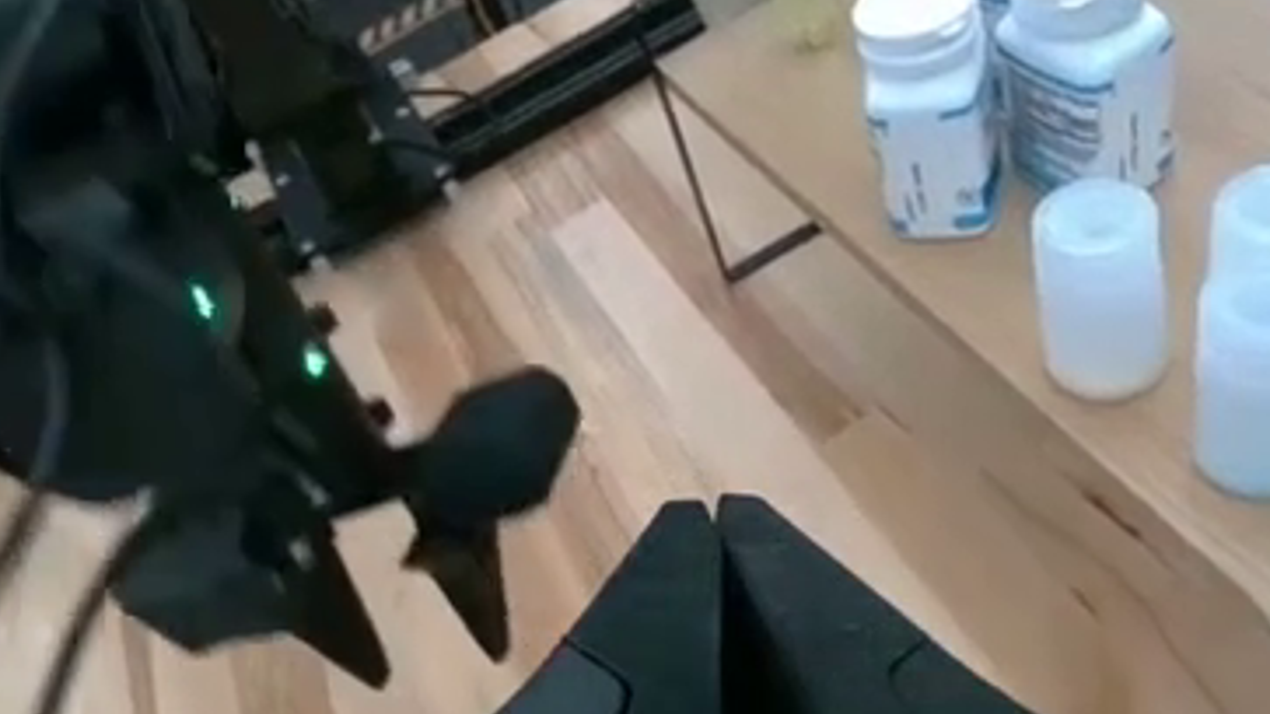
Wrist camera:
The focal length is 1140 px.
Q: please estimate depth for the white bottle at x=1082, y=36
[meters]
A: 0.351 meters or so.
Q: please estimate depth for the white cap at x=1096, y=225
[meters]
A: 0.306 meters or so.
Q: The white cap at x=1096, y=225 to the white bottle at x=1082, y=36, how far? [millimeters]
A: About 80 millimeters.
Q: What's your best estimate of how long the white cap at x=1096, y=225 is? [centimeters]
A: I'd guess 6.6 centimeters.
